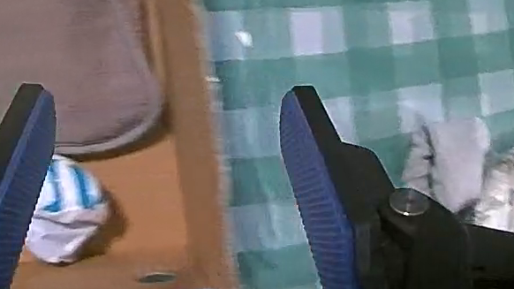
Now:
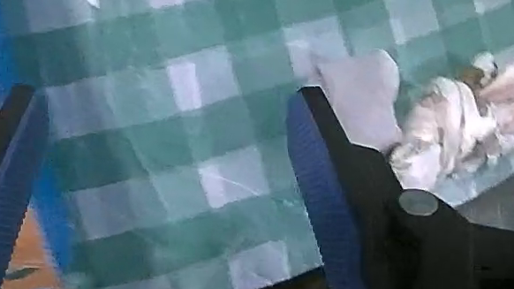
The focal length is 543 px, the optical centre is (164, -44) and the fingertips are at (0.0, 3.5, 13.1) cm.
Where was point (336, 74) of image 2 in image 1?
[441, 133]
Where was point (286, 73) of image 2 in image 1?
[395, 127]
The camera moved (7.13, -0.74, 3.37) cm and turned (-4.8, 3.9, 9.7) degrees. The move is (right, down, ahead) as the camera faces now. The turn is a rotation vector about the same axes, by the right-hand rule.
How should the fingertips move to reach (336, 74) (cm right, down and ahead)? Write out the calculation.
Same point in image 1: (441, 133)
Lens distortion: too large to triangulate
Depth by eye ≈ 26.9 cm
Right of the camera ≈ 9.0 cm
Down from the camera ≈ 6.2 cm
Offset = (right, down, depth) - fingertips = (9.0, 6.2, 26.9) - (0.0, 3.5, 13.1) = (9.0, 2.7, 13.8) cm
Would the fingertips close on that exact spot? no
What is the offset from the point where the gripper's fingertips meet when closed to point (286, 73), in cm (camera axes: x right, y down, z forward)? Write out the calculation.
Same point in image 1: (395, 127)
Lens distortion: too large to triangulate
Depth by eye ≈ 29.7 cm
Right of the camera ≈ 6.9 cm
Down from the camera ≈ 6.7 cm
Offset = (right, down, depth) - fingertips = (6.9, 6.7, 29.7) - (0.0, 3.5, 13.1) = (6.9, 3.2, 16.6) cm
Would the fingertips close on that exact spot? no
